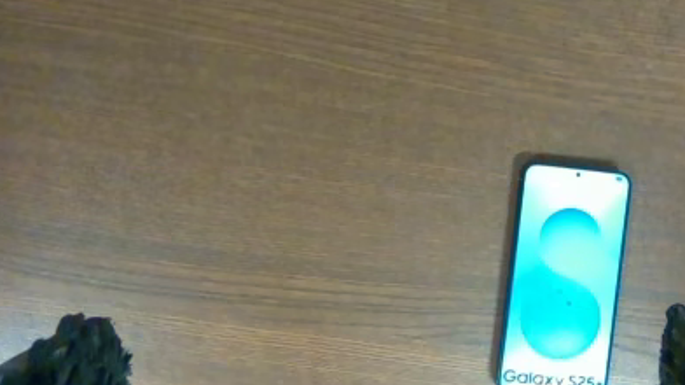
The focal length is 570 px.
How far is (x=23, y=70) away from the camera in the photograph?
1.243ft

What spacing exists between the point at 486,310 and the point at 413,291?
5.2 centimetres

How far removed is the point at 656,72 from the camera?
14.59 inches

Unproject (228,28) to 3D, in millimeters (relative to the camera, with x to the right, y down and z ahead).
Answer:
(-75, -108, 374)

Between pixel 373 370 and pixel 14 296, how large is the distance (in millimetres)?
238

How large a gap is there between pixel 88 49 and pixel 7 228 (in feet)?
0.414

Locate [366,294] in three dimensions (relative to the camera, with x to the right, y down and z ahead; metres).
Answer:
(0.017, 0.068, 0.388)

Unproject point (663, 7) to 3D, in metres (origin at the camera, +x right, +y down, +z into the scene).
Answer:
(0.224, -0.128, 0.366)

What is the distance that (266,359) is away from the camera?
0.393 meters

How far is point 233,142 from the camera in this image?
0.380 m

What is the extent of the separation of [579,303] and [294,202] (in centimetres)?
20.3

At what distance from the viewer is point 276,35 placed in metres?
0.374

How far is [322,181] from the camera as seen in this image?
0.382m

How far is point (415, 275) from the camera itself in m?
0.386

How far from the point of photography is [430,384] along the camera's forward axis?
39.3 cm

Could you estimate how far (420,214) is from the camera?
0.382 meters

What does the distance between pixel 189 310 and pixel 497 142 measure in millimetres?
233

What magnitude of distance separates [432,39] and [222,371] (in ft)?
0.858

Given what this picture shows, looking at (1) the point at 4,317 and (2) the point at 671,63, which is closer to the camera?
(2) the point at 671,63
